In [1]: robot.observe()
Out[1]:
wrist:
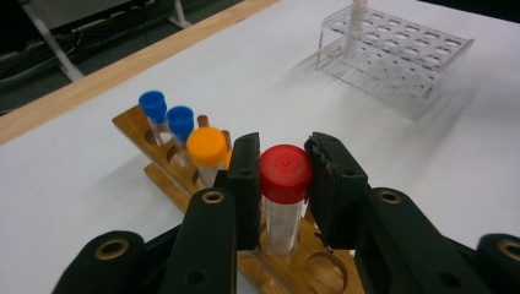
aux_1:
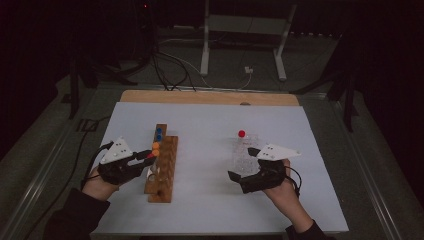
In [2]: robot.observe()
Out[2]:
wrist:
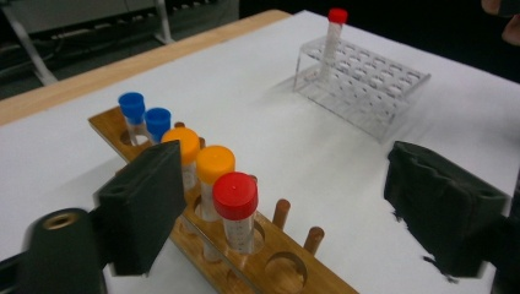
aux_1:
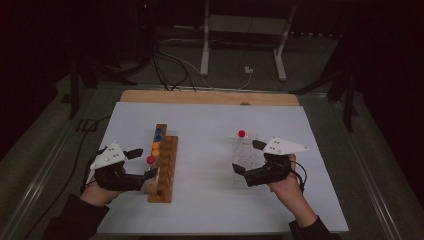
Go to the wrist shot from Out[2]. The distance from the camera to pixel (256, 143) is 33.0 centimeters.
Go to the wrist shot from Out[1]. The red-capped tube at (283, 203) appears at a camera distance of 9.1 centimeters.
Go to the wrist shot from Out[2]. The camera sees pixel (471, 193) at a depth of 6.1 centimeters.
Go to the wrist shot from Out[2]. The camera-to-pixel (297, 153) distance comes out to 32.3 centimeters.
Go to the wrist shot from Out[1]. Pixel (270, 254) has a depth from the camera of 14.1 centimeters.
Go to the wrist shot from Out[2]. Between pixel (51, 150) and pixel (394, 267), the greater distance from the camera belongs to pixel (51, 150).
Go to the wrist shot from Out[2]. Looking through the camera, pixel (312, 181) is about 29.4 centimeters away.
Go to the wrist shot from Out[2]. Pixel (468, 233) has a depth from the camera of 6.2 centimeters.
